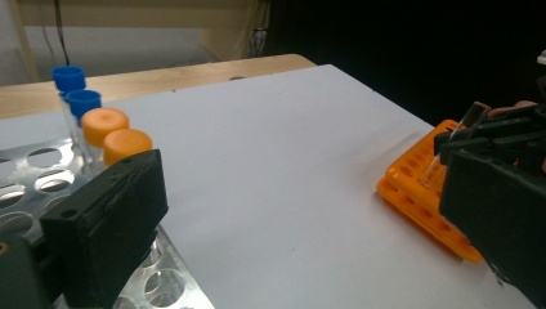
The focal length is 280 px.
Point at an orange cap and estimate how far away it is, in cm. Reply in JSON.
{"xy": [128, 142], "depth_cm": 12.6}
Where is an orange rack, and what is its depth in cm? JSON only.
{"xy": [414, 198], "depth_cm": 30.1}
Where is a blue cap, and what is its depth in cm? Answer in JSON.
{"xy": [68, 75], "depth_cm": 16.0}
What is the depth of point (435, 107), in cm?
106.0
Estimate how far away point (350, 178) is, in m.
0.359
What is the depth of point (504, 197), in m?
0.071
